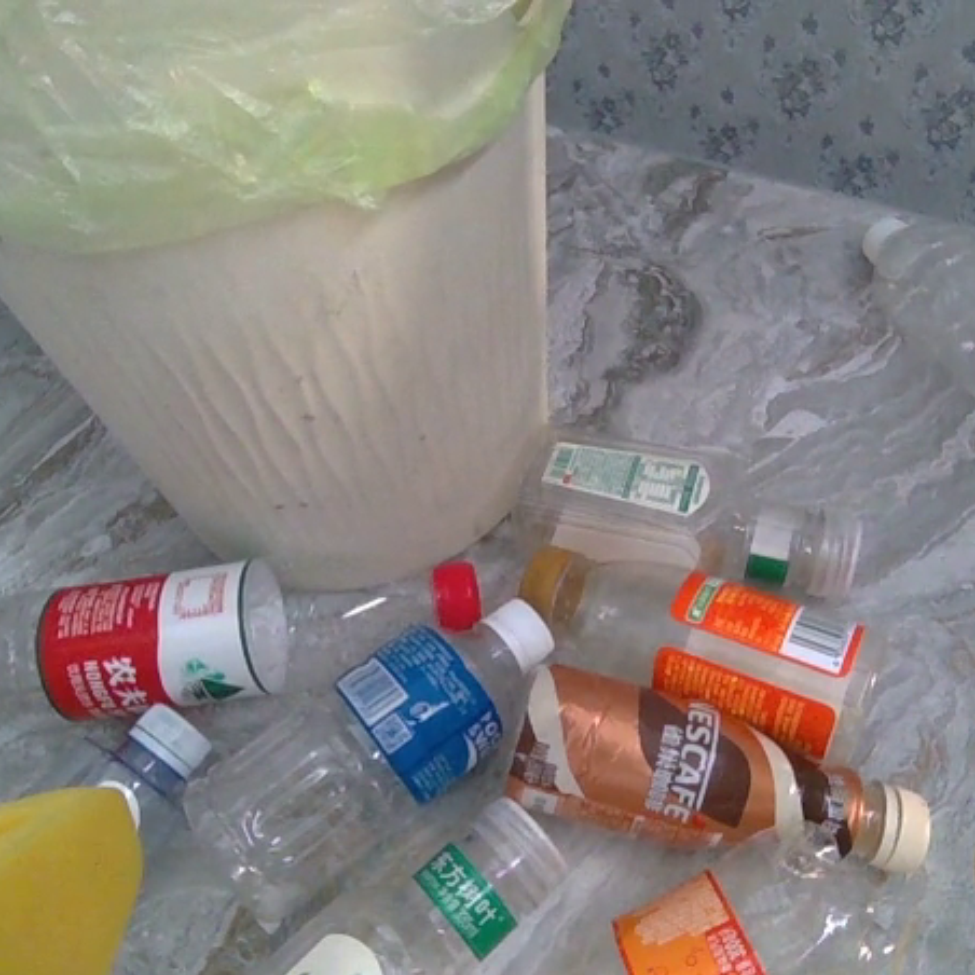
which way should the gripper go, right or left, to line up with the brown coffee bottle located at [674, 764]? right
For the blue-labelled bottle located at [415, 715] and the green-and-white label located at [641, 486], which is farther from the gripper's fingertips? green-and-white label
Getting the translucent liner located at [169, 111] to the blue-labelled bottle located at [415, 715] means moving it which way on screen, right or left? right
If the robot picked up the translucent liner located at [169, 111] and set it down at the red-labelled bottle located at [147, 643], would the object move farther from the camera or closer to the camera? farther
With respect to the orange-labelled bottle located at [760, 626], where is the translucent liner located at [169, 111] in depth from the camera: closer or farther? closer
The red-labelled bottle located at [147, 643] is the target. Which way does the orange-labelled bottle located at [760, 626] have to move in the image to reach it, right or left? left
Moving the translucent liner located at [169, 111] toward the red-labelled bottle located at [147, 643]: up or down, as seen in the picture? down
